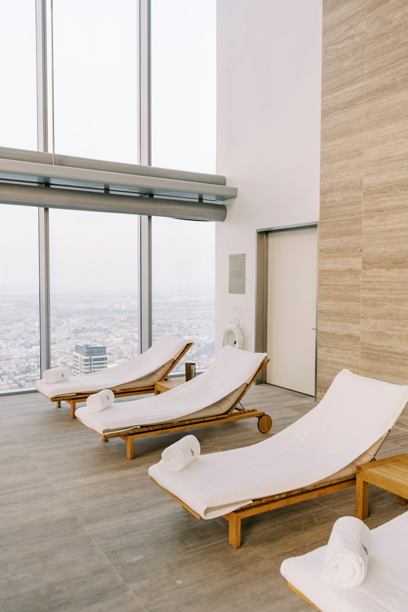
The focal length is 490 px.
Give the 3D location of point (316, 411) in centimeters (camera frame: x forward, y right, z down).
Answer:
(369, 84, 79)

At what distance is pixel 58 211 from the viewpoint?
6.73 meters

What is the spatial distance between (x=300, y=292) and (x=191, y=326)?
2197mm

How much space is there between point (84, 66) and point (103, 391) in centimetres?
504

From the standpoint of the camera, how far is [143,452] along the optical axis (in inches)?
167

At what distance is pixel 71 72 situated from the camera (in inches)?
274

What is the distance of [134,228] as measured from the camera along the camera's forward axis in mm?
7426

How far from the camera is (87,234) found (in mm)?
7004

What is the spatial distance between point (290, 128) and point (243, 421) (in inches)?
146

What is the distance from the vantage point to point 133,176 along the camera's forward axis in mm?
6293

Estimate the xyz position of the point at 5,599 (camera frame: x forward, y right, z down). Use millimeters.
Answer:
(2252, -908, 1341)

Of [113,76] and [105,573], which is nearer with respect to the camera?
[105,573]

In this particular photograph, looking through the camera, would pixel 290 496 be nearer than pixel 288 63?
Yes

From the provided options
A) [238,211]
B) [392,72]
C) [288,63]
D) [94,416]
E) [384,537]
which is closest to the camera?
[384,537]

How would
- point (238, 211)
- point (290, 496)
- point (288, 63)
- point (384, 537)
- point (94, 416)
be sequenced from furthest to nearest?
point (238, 211)
point (288, 63)
point (94, 416)
point (290, 496)
point (384, 537)

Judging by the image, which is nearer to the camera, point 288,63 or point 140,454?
point 140,454

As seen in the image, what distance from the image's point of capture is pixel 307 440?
3.48 metres

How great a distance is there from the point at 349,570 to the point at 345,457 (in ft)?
4.64

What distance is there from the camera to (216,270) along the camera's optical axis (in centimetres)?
797

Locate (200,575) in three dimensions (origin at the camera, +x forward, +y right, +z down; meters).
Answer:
(2.43, -0.02, 1.33)

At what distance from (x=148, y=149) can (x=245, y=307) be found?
9.22 feet

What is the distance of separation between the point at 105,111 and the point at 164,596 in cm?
659

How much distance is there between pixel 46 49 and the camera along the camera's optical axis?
261 inches
